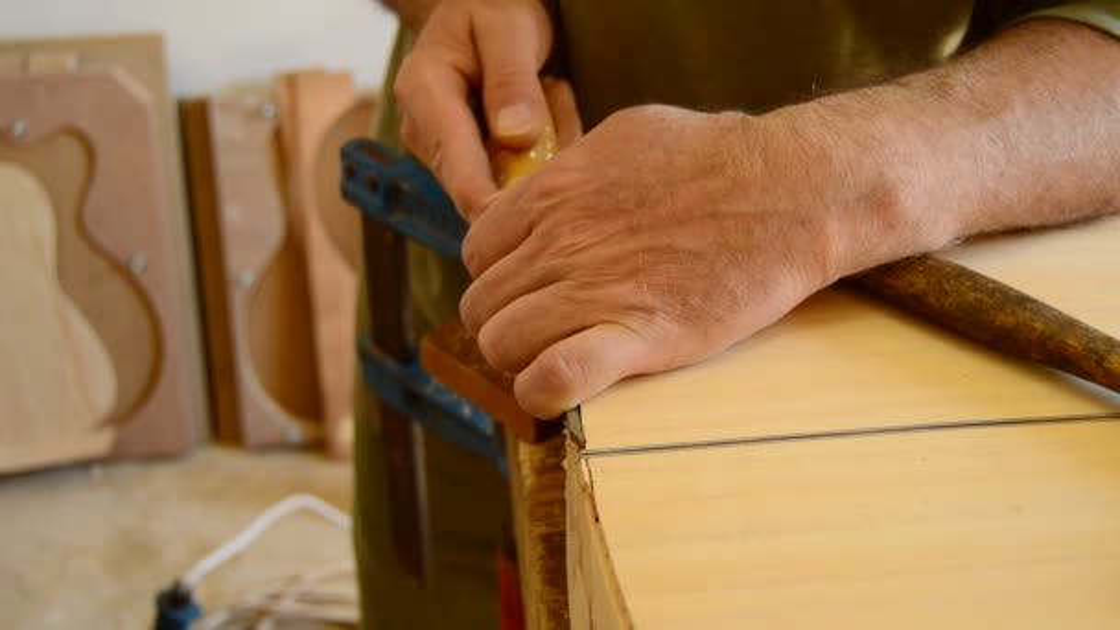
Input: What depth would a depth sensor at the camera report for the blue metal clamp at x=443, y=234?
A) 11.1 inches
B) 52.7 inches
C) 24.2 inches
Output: C)
